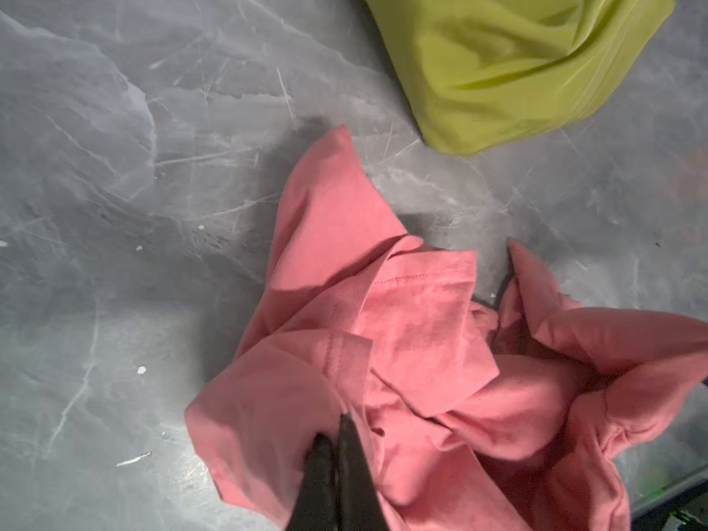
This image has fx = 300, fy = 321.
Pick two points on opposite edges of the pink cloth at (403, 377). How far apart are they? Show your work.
Actual span ≈ 23.4 cm
Edge pixels: (261, 301), (626, 496)
Span in the image = sqrt((626 - 261)^2 + (496 - 301)^2) = 414 px
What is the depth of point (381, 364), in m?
0.188
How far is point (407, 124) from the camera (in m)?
0.261
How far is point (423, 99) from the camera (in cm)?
21.6
